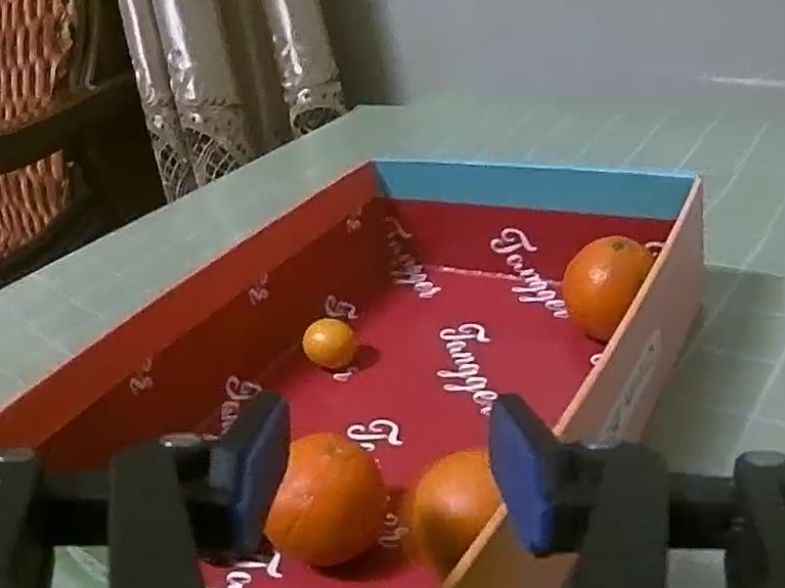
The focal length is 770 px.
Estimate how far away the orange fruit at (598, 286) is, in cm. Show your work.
Physical span ≈ 3.9 cm
Opposite edges: (576, 323), (627, 238)
Span in pixels = √((627 − 576)² + (323 − 238)²) = 99 px
Distance from the camera = focal length × physical span ÷ span in pixels = 770 × 3.9 ÷ 99 = 30.3 cm
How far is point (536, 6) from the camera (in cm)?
62.6
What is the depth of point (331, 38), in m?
0.82
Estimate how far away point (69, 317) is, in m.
0.42
